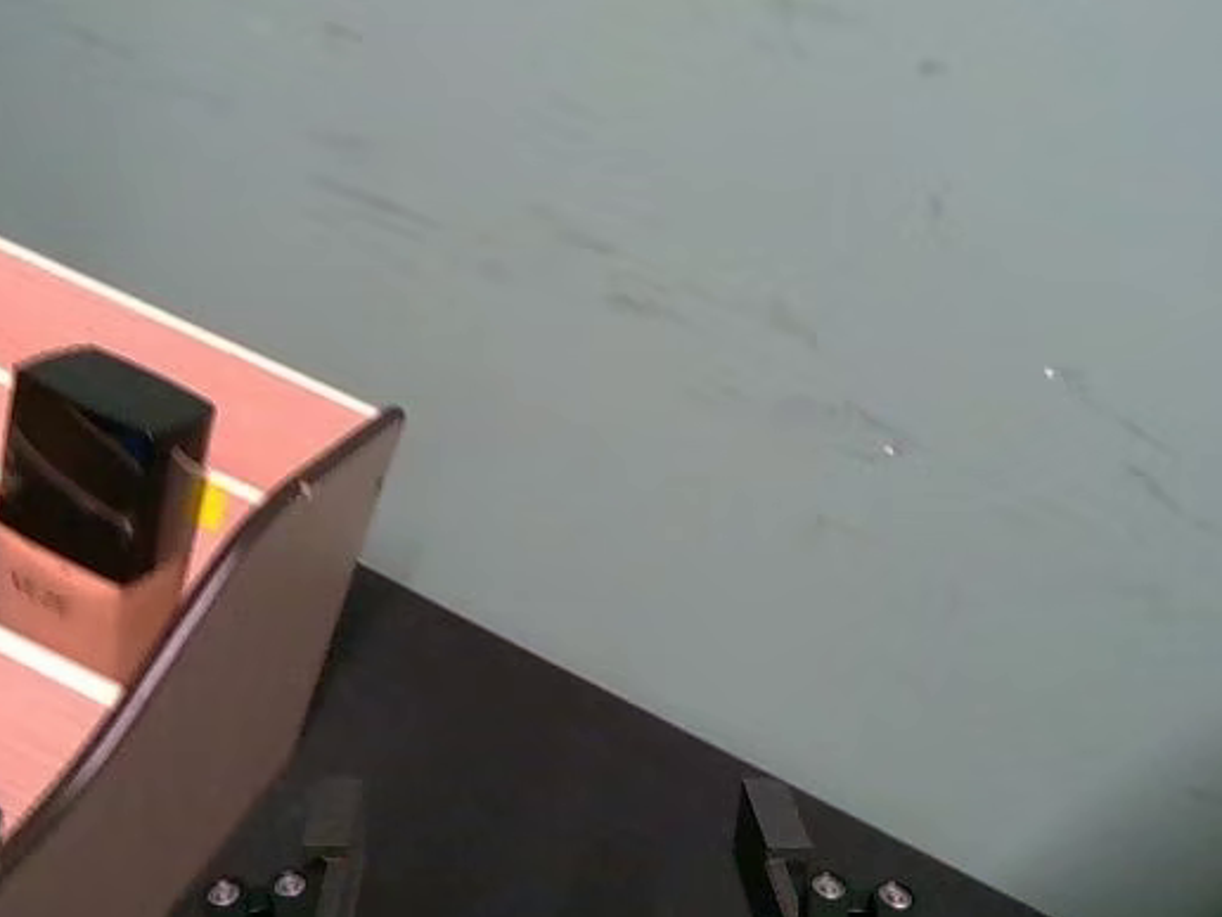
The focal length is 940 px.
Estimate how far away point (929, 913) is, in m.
0.39
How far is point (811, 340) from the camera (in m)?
0.37
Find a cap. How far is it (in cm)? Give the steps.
Pixel: (105, 444)
Opposite edges: (85, 568), (120, 358)
Size in the image = √((120 - 85)² + (568 - 358)²) = 213 px
Actual size ≈ 4.8 cm
Depth = focal length × actual size / size in the image = 940 × 4.8 / 213 = 21.2 cm
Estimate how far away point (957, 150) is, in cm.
33.5
